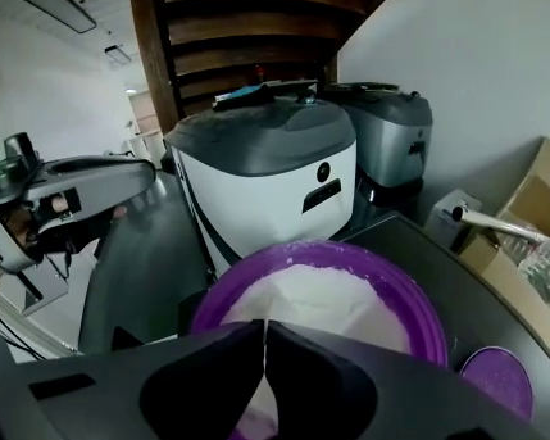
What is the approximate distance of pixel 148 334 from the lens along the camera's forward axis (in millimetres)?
1058

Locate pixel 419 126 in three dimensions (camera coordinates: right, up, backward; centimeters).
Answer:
(65.6, 42.7, -72.0)

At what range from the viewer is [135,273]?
150.3 cm

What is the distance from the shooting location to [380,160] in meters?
0.787

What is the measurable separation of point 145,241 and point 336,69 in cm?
251.5

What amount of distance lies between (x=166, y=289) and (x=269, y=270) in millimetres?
1549

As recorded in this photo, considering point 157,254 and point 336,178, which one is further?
point 157,254

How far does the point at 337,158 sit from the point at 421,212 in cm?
104.8

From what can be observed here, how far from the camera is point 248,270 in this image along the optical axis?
0.495ft

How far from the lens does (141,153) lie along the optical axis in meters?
3.278

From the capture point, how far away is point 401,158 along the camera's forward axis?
77.2 centimetres

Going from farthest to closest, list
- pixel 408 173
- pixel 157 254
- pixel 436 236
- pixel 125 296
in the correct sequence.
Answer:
pixel 157 254
pixel 125 296
pixel 408 173
pixel 436 236

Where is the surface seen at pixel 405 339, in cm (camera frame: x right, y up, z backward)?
(11.0, -9.8, -12.8)

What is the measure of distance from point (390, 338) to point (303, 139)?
0.389 meters

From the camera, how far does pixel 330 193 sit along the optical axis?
0.530 meters

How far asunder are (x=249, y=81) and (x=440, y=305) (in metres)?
1.779

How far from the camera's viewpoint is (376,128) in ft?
2.390

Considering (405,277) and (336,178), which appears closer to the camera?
(405,277)

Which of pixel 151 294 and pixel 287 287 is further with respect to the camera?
pixel 151 294

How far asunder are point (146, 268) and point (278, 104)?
177.6 centimetres

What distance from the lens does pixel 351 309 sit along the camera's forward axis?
0.147 m

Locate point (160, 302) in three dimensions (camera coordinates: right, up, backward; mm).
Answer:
(-860, -617, -1259)

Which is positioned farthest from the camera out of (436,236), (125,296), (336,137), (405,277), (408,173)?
(125,296)
